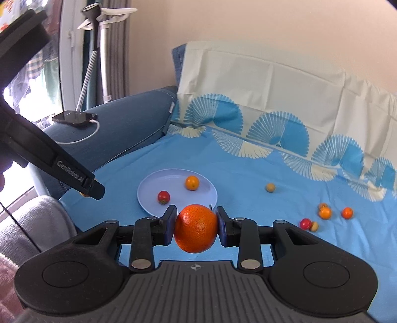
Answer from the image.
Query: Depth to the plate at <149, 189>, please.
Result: Roughly 46.6 cm
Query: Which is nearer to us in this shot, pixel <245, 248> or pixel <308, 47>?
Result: Pixel <245, 248>
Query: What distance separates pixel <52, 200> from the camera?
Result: Roughly 31.3 cm
